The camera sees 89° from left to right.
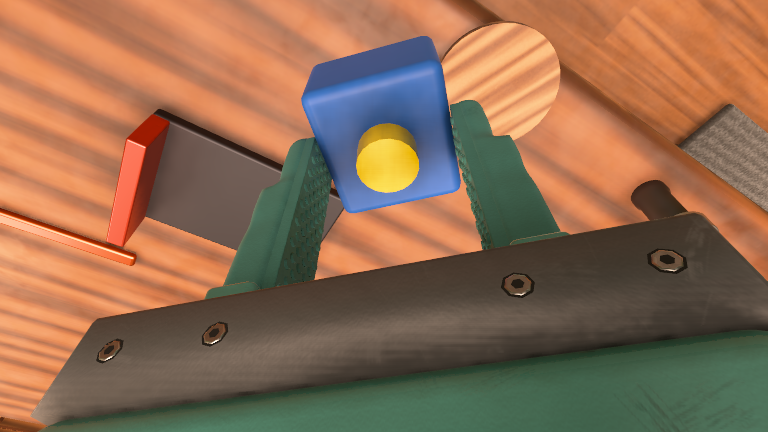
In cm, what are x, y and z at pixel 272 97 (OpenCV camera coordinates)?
(-9.2, -9.7, 32.3)

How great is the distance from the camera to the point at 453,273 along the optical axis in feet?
0.21

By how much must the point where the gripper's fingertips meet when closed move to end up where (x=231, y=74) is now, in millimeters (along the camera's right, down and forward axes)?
(-122, -84, 161)

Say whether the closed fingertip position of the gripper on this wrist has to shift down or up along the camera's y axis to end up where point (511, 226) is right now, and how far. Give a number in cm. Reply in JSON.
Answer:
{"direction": "down", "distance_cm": 3.0}

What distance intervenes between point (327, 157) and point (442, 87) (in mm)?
49

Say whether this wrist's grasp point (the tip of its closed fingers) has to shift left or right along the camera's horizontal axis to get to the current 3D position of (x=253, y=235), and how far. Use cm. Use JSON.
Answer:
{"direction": "left", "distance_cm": 3.7}

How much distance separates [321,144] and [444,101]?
1.84 inches

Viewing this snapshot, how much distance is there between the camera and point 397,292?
2.51 inches

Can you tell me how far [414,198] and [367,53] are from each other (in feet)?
0.19

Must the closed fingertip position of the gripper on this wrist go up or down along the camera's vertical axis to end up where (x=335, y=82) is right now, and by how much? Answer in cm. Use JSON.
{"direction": "up", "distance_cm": 1.8}

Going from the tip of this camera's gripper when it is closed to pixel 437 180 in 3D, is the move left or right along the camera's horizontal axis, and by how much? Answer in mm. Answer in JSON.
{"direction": "right", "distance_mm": 20}

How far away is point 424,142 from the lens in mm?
144

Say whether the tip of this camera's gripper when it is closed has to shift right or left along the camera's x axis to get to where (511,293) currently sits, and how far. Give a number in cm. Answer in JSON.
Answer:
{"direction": "right", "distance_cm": 1.8}

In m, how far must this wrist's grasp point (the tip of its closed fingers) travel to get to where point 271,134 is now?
0.22

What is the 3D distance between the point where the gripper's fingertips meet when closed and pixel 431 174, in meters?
0.02

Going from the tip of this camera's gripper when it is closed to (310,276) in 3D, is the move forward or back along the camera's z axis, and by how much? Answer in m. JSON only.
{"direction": "back", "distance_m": 0.036}

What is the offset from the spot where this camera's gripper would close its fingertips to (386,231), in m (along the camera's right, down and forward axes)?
(0.001, 0.044, 0.266)

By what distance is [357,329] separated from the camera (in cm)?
6.0

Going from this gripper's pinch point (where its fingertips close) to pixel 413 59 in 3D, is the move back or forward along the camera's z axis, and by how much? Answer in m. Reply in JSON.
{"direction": "back", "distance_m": 0.018}

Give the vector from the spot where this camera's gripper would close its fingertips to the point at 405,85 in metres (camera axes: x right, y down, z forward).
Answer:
(0.006, -0.016, -0.020)
